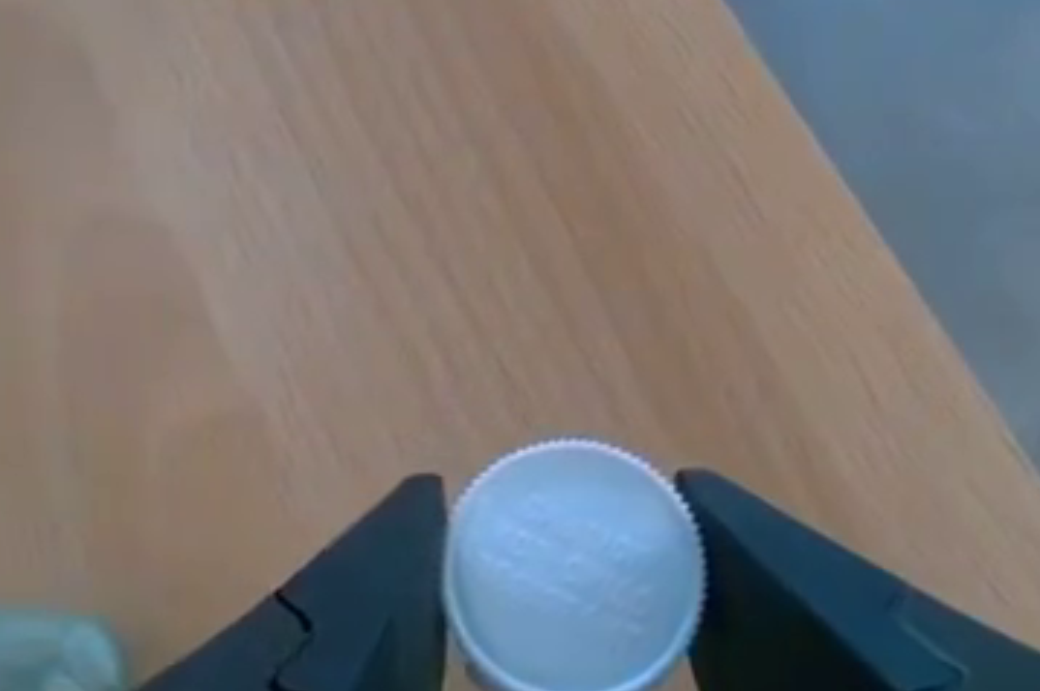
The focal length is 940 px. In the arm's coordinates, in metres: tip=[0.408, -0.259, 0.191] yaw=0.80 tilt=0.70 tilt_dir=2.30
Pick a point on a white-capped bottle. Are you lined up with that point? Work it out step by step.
White-capped bottle: at (573, 576)
Where the gripper would land if it went straight down: (576, 509)
Gap right in the picture ≈ -0.002 m
Gap up in the picture ≈ -0.009 m
Picture right, in the arm's axes = (cos(yaw), sin(yaw)) = (cos(0.80), sin(0.80)) = (0.697, 0.717)
Picture up, in the arm's axes = (-sin(yaw), cos(yaw)) = (-0.717, 0.697)
Move = gap right * picture right + gap up * picture up = -0.002 * (0.697, 0.717) + (-0.009) * (-0.717, 0.697) = (0.005, -0.008) m
New position = tip + move = (0.408, -0.259) + (0.005, -0.008) = (0.413, -0.267) m
Distance to move = sqrt(0.005^2 + (-0.008)^2) = 0.009 m
Lined up (within 0.02 m)? 0.009 < 0.02, so yes
